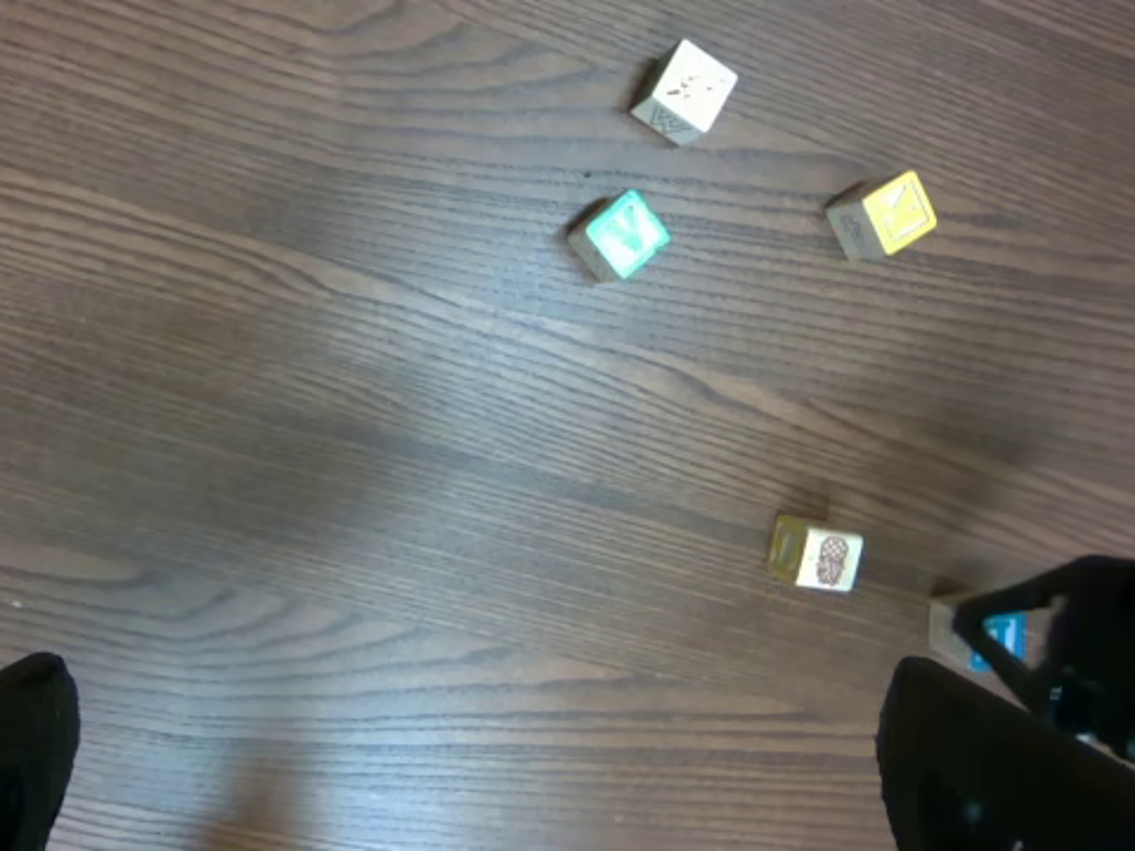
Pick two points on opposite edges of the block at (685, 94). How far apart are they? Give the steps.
Physical size ≈ 3.3 cm
Opposite edges: (654, 73), (714, 114)
Apparent size = sqrt((714 - 654)^2 + (114 - 73)^2) = 73 px
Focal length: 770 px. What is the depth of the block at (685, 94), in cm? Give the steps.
Depth = focal length * physical size / apparent size = 770 * 3.3 / 73 = 34.8 cm
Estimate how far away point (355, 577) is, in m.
0.376
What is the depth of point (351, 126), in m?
0.347
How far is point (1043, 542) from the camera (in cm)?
43.1
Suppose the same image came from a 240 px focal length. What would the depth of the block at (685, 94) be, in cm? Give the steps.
Depth = focal length * physical size / apparent size = 240 * 3.3 / 73 = 10.8 cm
